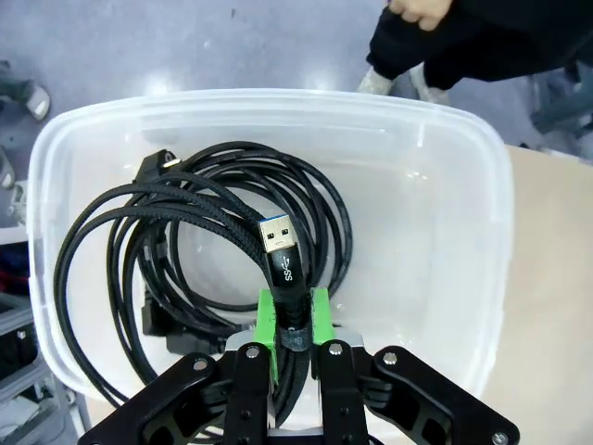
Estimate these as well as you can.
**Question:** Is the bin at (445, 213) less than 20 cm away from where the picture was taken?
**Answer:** no

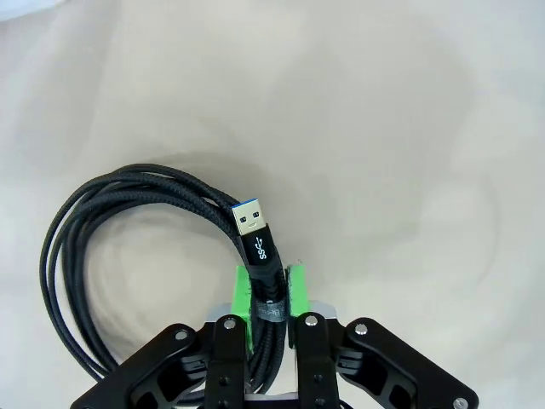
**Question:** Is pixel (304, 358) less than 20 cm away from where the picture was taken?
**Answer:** yes

